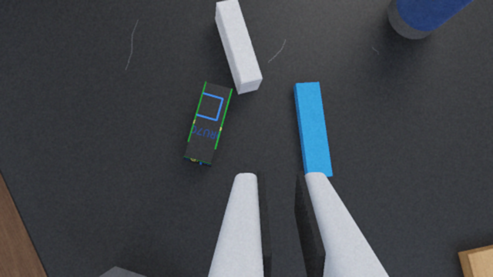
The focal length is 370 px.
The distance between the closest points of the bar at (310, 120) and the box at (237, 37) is 0.029 m.
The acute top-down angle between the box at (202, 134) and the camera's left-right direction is 76°.
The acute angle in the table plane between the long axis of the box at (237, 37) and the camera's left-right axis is 73°.
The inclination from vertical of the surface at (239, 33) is 90°.
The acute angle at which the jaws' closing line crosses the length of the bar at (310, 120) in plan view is 85°.
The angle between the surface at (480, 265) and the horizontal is 0°.
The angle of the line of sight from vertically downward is 13°.
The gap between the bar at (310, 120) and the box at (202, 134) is 0.051 m.
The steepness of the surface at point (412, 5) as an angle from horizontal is 90°.
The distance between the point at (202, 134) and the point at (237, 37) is 0.076 m.
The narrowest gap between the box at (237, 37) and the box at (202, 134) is 0.006 m.
